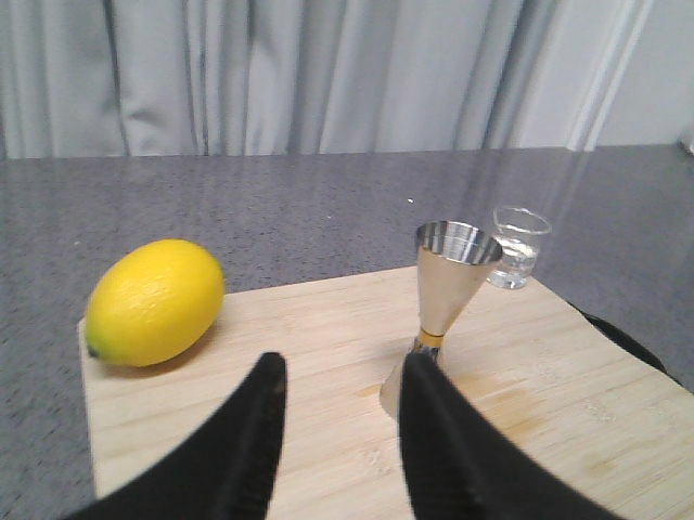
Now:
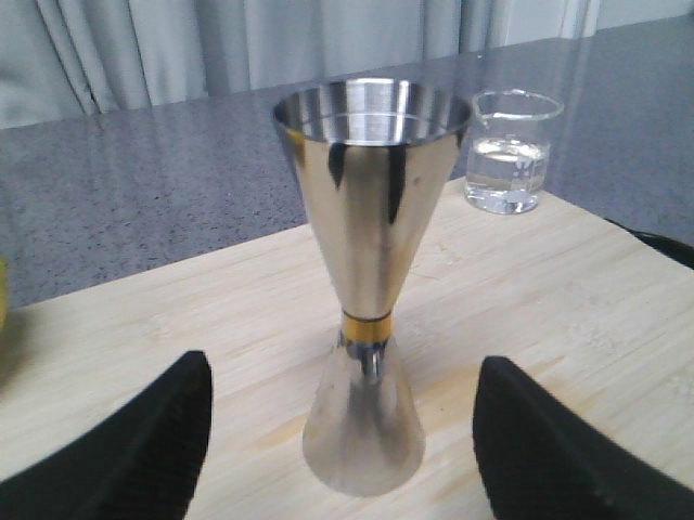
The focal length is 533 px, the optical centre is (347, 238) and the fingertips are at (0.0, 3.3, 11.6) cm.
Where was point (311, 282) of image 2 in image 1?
[379, 311]
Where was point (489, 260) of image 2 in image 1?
[489, 316]
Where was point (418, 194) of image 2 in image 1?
[473, 284]
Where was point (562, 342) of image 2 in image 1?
[527, 371]
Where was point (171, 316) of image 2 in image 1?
[296, 318]
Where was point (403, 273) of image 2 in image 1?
[456, 316]
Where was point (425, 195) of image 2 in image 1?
[476, 285]
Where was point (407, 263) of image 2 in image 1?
[459, 312]
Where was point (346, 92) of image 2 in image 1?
[447, 226]
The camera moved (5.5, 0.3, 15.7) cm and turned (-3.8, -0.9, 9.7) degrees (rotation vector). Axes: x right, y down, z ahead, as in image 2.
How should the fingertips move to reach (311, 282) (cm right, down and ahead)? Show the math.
Same point in image 1: (379, 311)
Lens distortion: small
Corrected for the turn = (379, 311) rotated by (3.8, 0.9, -9.7) degrees = (396, 268)
Disparity in x = 396 − 311 = 85 px
Pixels from centre = 396 − 347 = 49 px
Depth = (focal length × move right − pixels from centre × move ahead) ÷ disparity = (533 × 5.5 − 49 × 15.7) ÷ 85 = (2931.5 − 769.3) ÷ 85 = 2162.2 ÷ 85 = 25.4 cm
Right of the camera = (x − centre x) × depth ÷ focal length = (311 − 347) × 25.4 ÷ 533 = -1.7 cm
Down from the camera = (y − centre y) × depth ÷ focal length = (282 − 238) × 25.4 ÷ 533 = 2.1 cm
Offset = (right, down, depth) − fingertips = (-1.7, 2.1, 25.4) − (0.0, 3.3, 11.6) = (-1.7, -1.2, 13.8) cm
Is that point where the fingertips would close? no
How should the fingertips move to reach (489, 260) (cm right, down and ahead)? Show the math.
Same point in image 1: (489, 316)
Lens distortion: small
Corrected for the turn = (489, 316) rotated by (3.8, 0.9, -9.7) degrees = (505, 255)
Disparity in x = 505 − 489 = 16 px
Pixels from centre = 505 − 347 = 158 px
Depth = (focal length × move right − pixels from centre × move ahead) ÷ disparity = (533 × 5.5 − 158 × 15.7) ÷ 16 = (2931.5 − 2480.6) ÷ 16 = 450.9 ÷ 16 = 28.2 cm
Right of the camera = (x − centre x) × depth ÷ focal length = (489 − 347) × 28.2 ÷ 533 = 7.5 cm
Down from the camera = (y − centre y) × depth ÷ focal length = (260 − 238) × 28.2 ÷ 533 = 1.2 cm
Offset = (right, down, depth) − fingertips = (7.5, 1.2, 28.2) − (0.0, 3.3, 11.6) = (7.5, -2.1, 16.6) cm
Is that point where the fingertips would close? no
